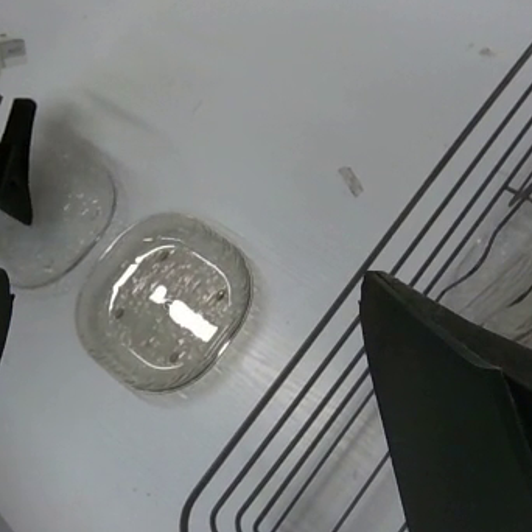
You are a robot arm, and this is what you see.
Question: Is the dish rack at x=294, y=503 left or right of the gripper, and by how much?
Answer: right: 6.5 centimeters

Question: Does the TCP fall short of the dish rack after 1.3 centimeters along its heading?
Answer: yes

